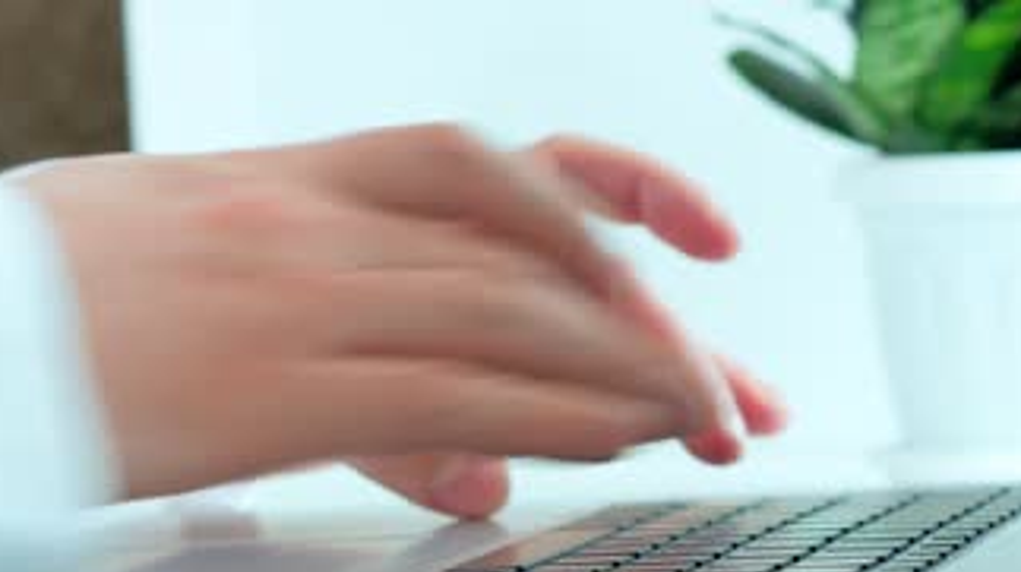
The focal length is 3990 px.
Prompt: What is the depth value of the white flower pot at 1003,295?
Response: Roughly 4.1 feet

